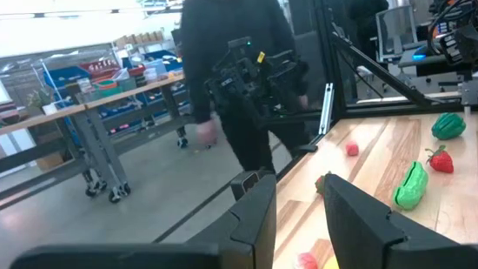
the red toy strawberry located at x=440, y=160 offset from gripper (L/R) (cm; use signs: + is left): -24.9
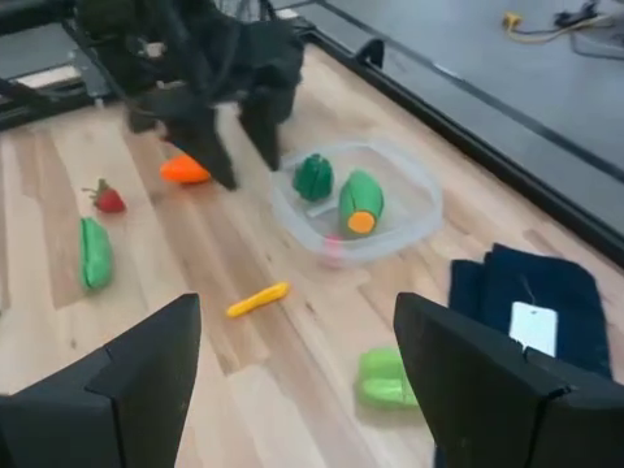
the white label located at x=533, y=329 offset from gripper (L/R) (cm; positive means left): -23.6
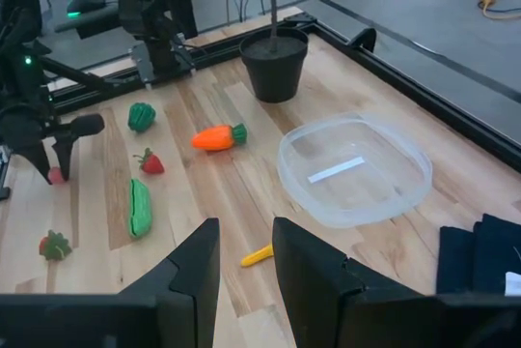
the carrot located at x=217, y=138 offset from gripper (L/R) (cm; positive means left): +1.1
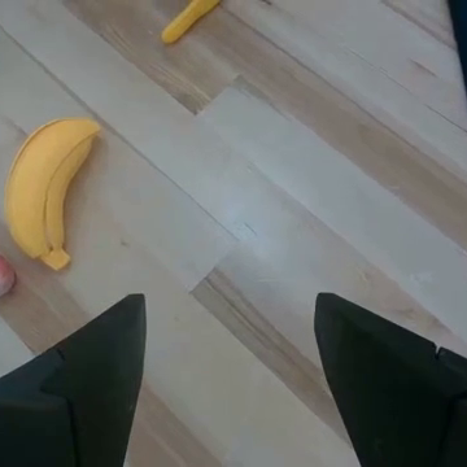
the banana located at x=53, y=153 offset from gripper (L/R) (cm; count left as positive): +9.3
